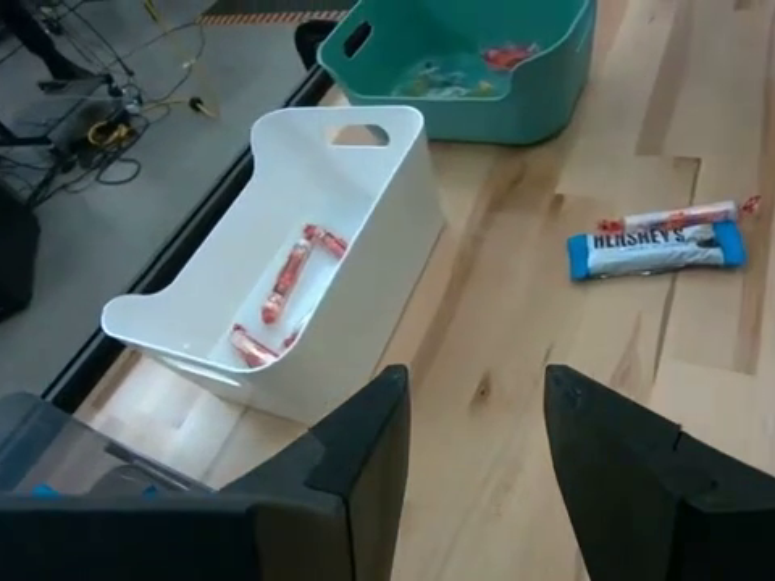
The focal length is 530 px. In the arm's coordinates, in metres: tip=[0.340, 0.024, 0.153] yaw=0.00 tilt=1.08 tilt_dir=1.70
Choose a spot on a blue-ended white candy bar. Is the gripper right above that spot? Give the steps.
Blue-ended white candy bar: at (649, 250)
Going straight down, the gripper lands at: (545, 570)
Offset right in the picture: about 0.083 m
Offset up in the picture: about 0.155 m
Picture right, in the arm's axes = (cos(yaw), sin(yaw)) = (cos(0.00), sin(0.00)) = (1.000, 0.000)
Picture up, in the arm's axes = (-sin(yaw), cos(yaw)) = (0.000, 1.000)
Move = offset right * picture right + offset up * picture up = 0.083 * (1.000, 0.000) + 0.155 * (0.000, 1.000) = (0.083, 0.155) m
Goal = tip + move = (0.340, 0.024) + (0.083, 0.155) = (0.423, 0.179) m
Distance to move = sqrt(0.083^2 + 0.155^2) = 0.176 m
Lined up (within 0.02 m)? 0.176 >= 0.02, so no
